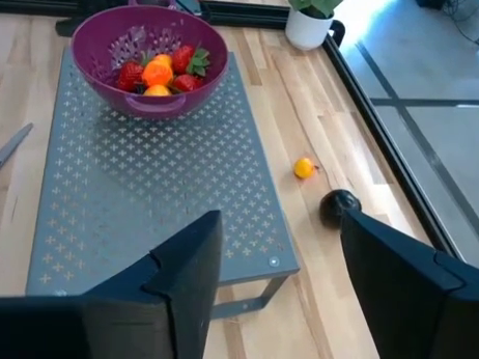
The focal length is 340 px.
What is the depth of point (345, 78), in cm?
72.1
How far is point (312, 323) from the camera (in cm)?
41.2
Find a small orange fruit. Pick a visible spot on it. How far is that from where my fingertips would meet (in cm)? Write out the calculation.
Where the fingertips would meet: at (290, 227), depth ≈ 10.9 cm
Small orange fruit: at (157, 75), depth ≈ 35.3 cm
Forward = object depth − fingertip depth = 35.3 − 10.9 = 24.4 cm
Right of the fingertips ≈ -11.5 cm
Down from the fingertips ≈ -11.7 cm
Distance = √(forward² + right² + down²) = √(24.4² + (-11.5)² + (-11.7)²) = 29.4 cm
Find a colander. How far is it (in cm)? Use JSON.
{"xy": [147, 27], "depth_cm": 38.5}
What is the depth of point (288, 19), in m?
0.742
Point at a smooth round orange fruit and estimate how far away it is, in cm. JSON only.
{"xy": [304, 166], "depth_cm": 52.8}
